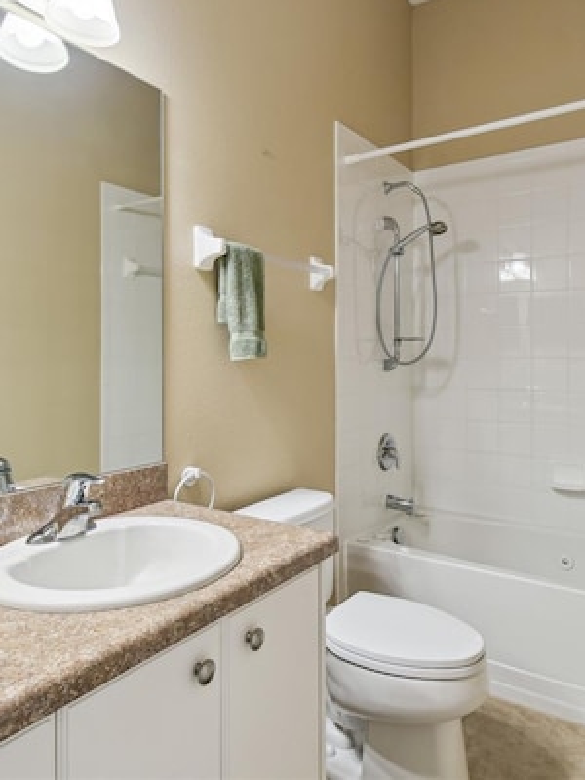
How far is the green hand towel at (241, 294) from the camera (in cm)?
159.3
